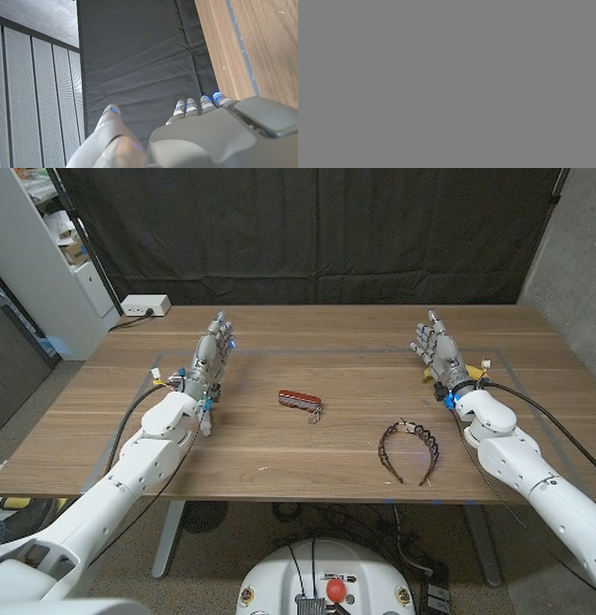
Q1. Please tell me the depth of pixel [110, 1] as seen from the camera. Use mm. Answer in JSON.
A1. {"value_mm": 897}

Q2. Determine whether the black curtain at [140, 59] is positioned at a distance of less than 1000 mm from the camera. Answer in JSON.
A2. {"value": true}

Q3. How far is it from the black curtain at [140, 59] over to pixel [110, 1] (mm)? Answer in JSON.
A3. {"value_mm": 500}

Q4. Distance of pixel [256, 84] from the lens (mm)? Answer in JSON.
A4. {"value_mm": 206}

